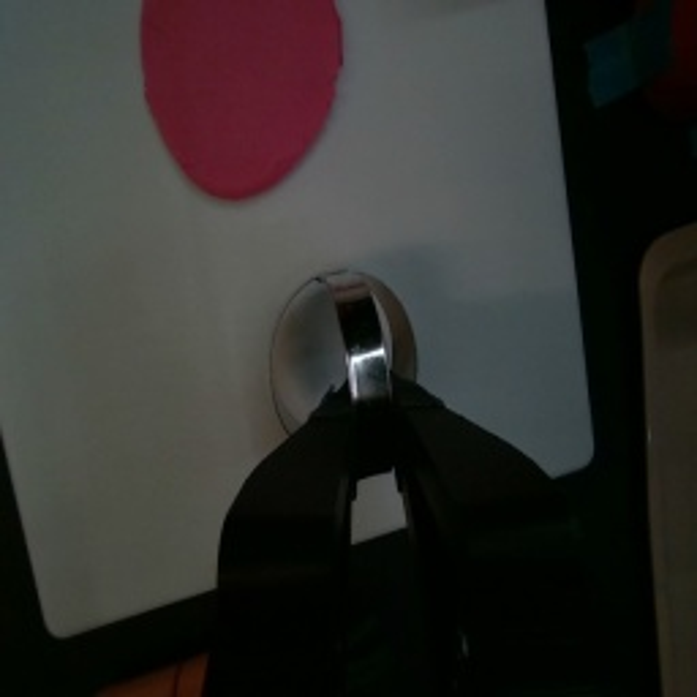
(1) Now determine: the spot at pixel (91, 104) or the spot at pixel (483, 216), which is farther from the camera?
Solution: The spot at pixel (483, 216) is further away.
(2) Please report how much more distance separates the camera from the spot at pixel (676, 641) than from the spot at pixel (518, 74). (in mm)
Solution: The gap is 42 mm.
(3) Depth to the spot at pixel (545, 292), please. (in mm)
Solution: Its depth is about 224 mm.
